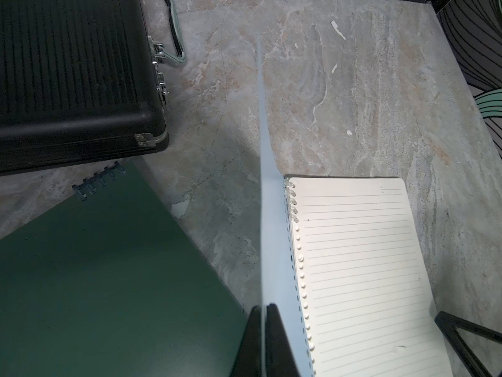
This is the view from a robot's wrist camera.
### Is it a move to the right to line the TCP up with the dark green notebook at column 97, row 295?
no

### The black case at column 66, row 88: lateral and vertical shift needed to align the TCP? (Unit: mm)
left 152 millimetres, up 81 millimetres

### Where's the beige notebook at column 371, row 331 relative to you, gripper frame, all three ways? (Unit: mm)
right 120 millimetres, down 150 millimetres, forward 82 millimetres

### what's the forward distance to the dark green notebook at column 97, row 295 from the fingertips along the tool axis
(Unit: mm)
62 millimetres

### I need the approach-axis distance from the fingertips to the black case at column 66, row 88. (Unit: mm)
115 millimetres

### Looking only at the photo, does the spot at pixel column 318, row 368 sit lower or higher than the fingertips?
lower

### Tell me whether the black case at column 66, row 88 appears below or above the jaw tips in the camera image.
above

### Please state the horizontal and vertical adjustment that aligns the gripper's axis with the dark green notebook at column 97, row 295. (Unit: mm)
left 144 millimetres, down 68 millimetres

